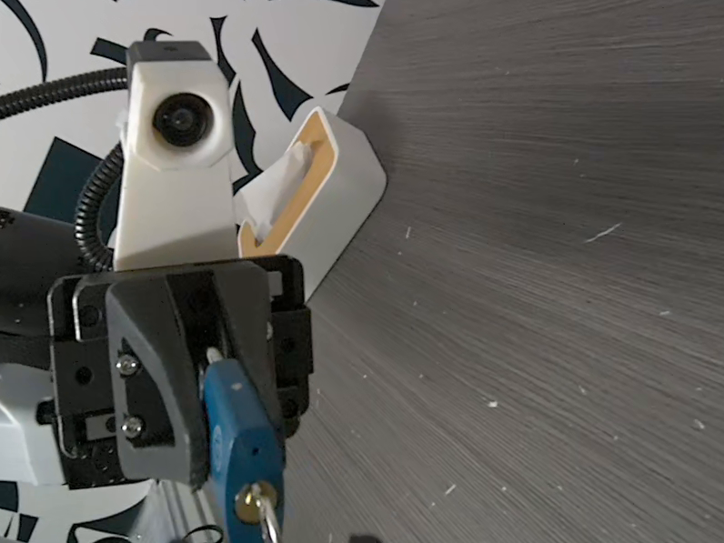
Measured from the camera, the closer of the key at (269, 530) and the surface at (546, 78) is the key at (269, 530).
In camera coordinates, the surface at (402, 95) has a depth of 62.8 cm.
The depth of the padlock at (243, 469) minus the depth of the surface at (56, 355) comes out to -7.1 cm.
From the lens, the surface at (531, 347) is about 39.3 cm away.
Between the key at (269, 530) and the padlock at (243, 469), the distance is 1.5 cm.
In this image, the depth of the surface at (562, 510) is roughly 34.3 cm.
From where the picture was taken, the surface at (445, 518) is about 40.3 cm away.
